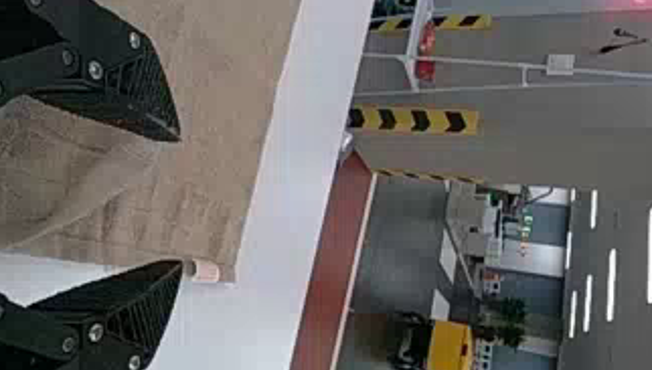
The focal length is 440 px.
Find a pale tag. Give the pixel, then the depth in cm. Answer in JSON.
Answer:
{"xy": [203, 269], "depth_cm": 37.3}

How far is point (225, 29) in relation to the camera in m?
0.383

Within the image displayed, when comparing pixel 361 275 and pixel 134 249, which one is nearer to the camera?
pixel 134 249

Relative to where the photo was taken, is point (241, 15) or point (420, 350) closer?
point (241, 15)

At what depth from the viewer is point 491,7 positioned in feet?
8.096

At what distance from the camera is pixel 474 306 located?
1227.7cm

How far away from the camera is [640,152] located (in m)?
2.117

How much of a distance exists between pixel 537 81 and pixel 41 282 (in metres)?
2.373

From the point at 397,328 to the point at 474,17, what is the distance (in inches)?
129.42

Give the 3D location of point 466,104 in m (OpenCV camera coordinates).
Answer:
(0.742, -0.426, 2.308)

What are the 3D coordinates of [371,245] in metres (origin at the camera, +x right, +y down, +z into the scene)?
(0.371, 0.494, 3.553)

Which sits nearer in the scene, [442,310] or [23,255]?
[23,255]

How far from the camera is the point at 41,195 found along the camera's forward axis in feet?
0.802

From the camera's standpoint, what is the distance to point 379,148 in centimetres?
281.8

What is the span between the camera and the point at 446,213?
6.749 m

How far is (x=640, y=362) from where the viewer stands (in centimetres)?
542.7

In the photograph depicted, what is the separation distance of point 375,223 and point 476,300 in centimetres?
1021.8

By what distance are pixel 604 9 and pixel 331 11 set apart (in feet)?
7.616
